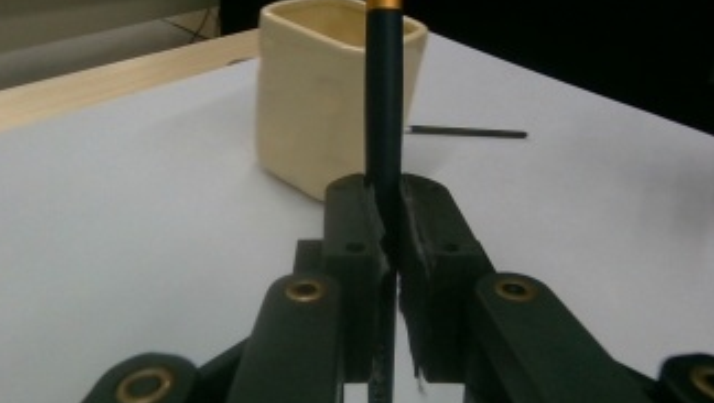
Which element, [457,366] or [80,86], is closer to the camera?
[457,366]

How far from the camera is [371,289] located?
6.9cm

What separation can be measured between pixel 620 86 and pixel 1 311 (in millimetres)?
900

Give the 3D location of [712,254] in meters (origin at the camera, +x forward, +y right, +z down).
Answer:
(0.349, 0.252, 0.037)

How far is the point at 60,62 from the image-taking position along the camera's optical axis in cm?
150.3

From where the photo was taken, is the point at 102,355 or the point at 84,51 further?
the point at 84,51

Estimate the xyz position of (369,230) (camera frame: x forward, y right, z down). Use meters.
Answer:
(0.074, 0.002, 0.004)

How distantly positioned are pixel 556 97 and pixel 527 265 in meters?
0.291

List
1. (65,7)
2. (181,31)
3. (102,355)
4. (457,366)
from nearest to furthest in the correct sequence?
(457,366) < (102,355) < (65,7) < (181,31)

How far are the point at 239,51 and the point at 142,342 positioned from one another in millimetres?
395

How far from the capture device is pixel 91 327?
0.214m

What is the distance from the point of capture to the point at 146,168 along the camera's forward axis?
0.309 m

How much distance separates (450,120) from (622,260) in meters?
0.187

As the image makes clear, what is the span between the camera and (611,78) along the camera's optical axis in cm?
82.8

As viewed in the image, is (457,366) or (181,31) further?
(181,31)

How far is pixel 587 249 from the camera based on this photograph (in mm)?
326

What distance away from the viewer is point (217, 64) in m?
0.495

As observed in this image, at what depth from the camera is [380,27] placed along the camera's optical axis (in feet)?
0.271

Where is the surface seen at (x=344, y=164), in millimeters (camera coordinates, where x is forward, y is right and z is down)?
(286, -7, -23)

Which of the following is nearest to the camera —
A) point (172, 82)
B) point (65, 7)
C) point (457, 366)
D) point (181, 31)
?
point (457, 366)

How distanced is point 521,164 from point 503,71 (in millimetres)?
205

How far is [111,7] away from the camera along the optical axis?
1397mm

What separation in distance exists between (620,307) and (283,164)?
221 millimetres
